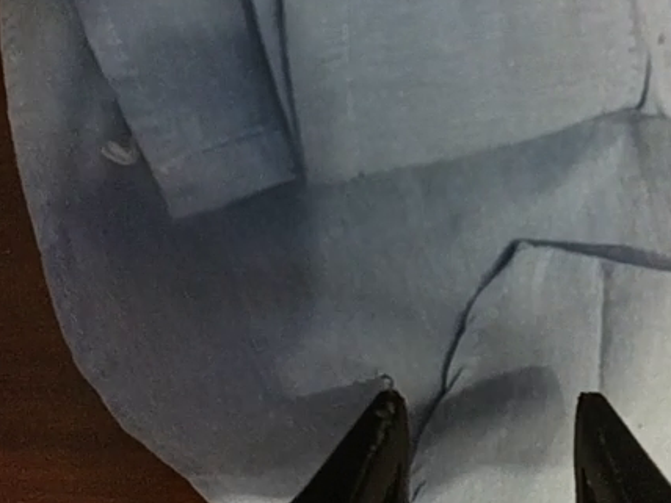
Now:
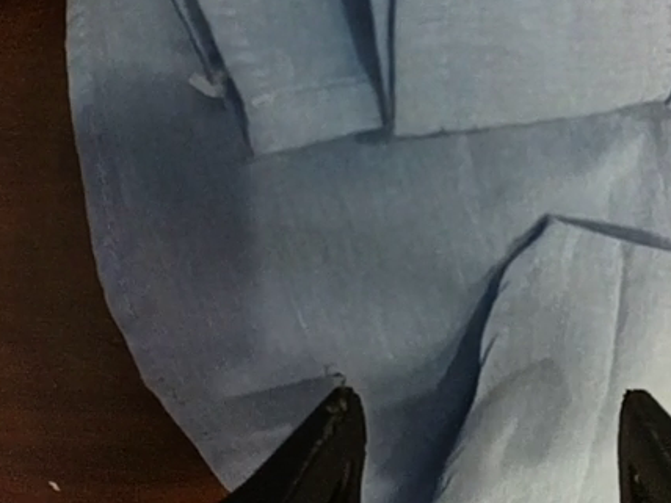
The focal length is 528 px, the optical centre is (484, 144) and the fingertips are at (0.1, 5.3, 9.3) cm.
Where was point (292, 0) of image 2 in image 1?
[198, 49]
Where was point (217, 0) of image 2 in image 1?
[118, 62]
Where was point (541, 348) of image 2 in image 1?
[516, 376]
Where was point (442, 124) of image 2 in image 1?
[360, 170]
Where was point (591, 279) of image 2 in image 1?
[568, 302]
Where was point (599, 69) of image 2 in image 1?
[543, 86]
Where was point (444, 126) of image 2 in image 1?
[362, 171]
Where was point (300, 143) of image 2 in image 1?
[216, 204]
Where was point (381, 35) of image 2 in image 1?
[280, 81]
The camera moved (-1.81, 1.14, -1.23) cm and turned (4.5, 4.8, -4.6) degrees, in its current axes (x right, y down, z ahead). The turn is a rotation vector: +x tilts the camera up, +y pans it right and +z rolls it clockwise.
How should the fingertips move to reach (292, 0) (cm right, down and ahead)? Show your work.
Match in image 1: (198, 49)
Lens distortion: too large to triangulate
Depth ≈ 8.2 cm
Right of the camera ≈ -3.2 cm
Down from the camera ≈ -2.4 cm
Offset = (right, down, depth) - fingertips = (-3.2, -2.4, 8.2) - (0.1, 5.3, 9.3) = (-3.3, -7.7, -1.1) cm
Between the fingers? no
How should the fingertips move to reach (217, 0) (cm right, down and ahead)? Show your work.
Match in image 1: (118, 62)
Lens distortion: too large to triangulate
Depth ≈ 7.8 cm
Right of the camera ≈ -4.4 cm
Down from the camera ≈ -2.4 cm
Offset = (right, down, depth) - fingertips = (-4.4, -2.4, 7.8) - (0.1, 5.3, 9.3) = (-4.5, -7.7, -1.5) cm
Between the fingers? no
